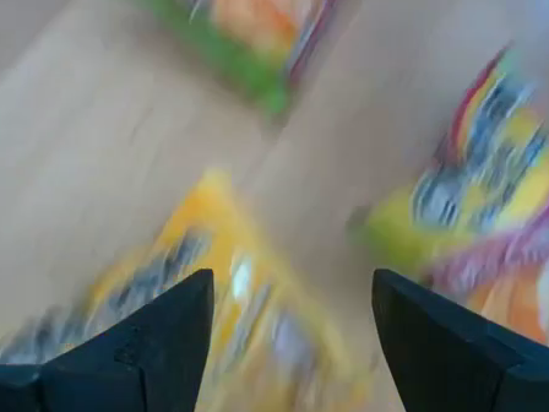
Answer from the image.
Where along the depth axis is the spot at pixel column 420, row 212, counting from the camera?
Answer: 166 millimetres.
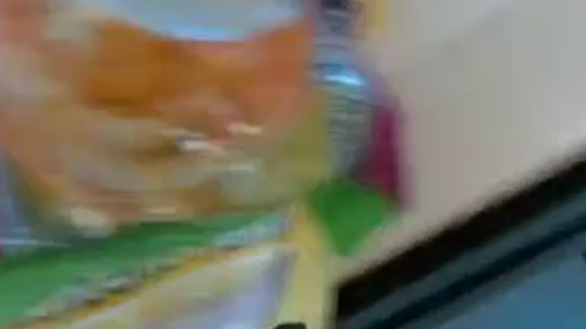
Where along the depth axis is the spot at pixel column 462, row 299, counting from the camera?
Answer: 211 millimetres.
